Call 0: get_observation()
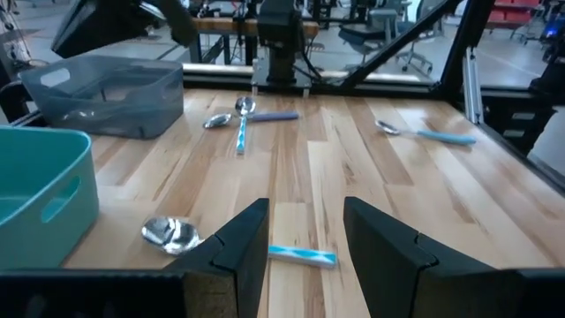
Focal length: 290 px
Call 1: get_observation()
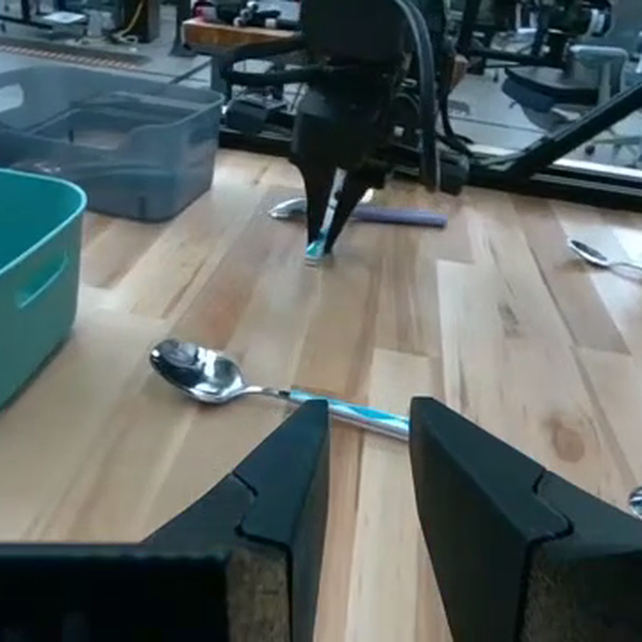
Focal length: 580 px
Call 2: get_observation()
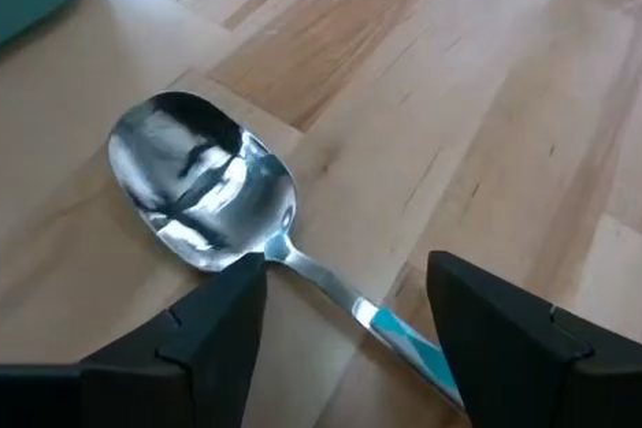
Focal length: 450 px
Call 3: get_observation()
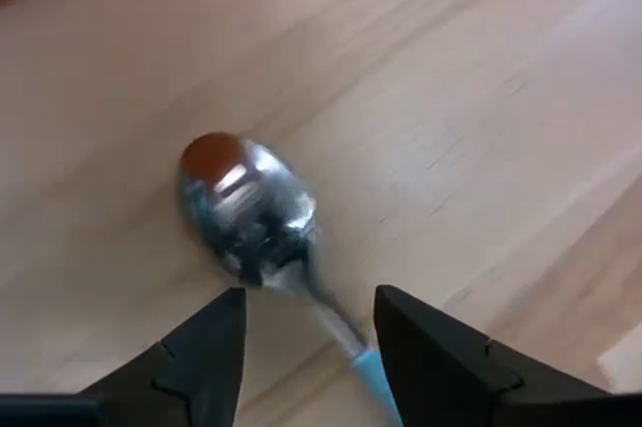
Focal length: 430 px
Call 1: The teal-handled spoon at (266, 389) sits 21.2 cm from the gripper's fingertips.
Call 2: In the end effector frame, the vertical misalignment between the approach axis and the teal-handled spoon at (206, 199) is 1.9 cm up.
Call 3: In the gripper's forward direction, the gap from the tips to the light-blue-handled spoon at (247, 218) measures 0.7 cm.
